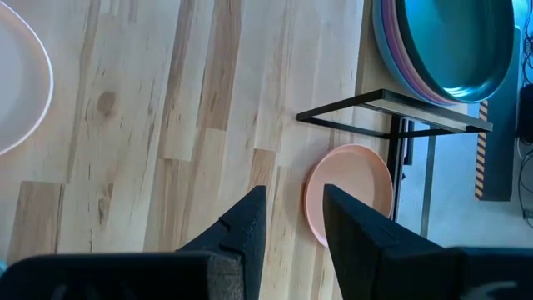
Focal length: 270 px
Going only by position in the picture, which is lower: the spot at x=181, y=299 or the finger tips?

The spot at x=181, y=299

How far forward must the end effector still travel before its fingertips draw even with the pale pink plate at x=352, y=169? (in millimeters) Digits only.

347

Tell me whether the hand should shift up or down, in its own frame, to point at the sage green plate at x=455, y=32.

up

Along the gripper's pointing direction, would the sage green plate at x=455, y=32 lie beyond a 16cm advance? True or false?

True

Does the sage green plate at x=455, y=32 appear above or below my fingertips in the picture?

Above

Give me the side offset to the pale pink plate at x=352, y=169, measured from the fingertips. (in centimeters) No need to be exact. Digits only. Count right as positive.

+14

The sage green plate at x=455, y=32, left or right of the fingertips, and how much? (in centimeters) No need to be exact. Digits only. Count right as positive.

+21

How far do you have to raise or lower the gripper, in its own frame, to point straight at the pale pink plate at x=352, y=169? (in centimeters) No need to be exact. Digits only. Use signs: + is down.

+15

